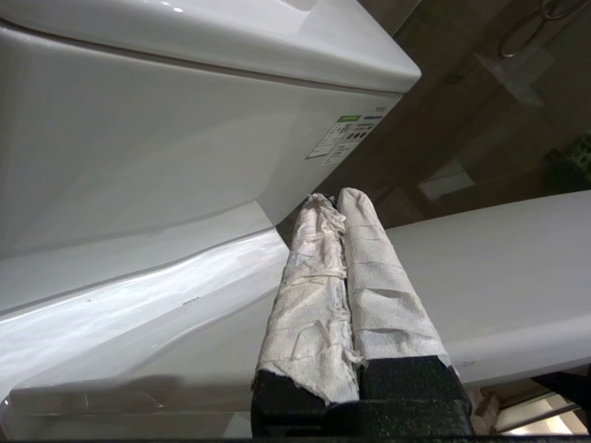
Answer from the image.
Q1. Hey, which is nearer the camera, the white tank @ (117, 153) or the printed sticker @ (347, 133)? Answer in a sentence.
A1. Of the two, the white tank @ (117, 153) and the printed sticker @ (347, 133), the one nearest the camera is the white tank.

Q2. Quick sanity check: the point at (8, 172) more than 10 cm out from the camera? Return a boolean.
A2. True

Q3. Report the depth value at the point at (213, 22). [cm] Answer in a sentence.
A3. Looking through the camera, the point at (213, 22) is about 21.3 cm away.

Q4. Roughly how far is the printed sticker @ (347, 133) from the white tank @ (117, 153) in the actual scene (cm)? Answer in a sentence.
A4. distance from the printed sticker @ (347, 133) to the white tank @ (117, 153) is roughly 24.9 cm

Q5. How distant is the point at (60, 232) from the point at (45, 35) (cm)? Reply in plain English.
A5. Straight-line distance, the point at (45, 35) to the point at (60, 232): 15.1 cm.

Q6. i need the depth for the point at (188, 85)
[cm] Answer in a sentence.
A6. The estimated depth of the point at (188, 85) from the camera is 23.3 cm.

